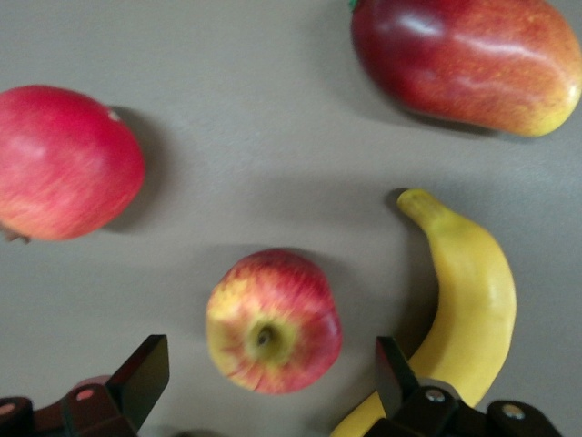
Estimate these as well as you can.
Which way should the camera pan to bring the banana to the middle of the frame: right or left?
right
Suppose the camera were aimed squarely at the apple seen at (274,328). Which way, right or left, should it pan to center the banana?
right
